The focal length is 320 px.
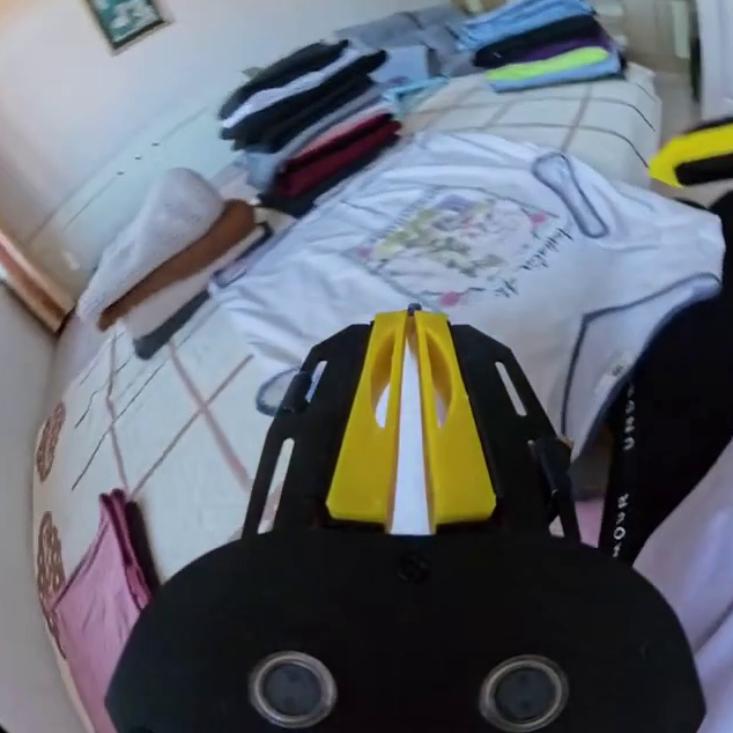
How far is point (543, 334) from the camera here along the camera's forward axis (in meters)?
0.331

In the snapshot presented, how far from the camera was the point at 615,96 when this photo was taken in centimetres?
52.3

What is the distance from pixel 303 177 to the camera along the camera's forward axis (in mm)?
747

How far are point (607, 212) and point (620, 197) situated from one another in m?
0.044

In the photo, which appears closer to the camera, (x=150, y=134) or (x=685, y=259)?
(x=685, y=259)

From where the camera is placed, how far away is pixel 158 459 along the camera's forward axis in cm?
49.8

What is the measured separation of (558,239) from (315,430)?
17.39 inches

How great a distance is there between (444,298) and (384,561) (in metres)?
0.380

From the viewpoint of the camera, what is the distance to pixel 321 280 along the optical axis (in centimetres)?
55.2

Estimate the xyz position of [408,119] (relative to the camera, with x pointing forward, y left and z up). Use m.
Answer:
(0.961, -0.140, 0.900)

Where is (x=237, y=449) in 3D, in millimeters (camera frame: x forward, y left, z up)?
(422, 175, -115)

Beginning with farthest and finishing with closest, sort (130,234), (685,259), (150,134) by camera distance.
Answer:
(150,134) > (130,234) > (685,259)

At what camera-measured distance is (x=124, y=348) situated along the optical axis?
0.862 m

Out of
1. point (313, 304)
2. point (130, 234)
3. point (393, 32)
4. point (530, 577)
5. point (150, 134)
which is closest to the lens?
point (530, 577)

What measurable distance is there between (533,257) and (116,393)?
97.8cm

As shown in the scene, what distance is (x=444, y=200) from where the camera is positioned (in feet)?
1.705

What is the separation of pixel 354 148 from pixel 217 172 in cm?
200.1

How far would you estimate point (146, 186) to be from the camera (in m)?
1.945

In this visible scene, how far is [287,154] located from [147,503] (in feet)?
2.576

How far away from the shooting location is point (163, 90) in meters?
1.659

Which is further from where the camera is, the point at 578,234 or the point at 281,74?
the point at 281,74

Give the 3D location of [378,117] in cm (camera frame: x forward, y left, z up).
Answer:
(73.9, -2.1, 69.4)

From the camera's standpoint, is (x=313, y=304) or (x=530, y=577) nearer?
(x=530, y=577)
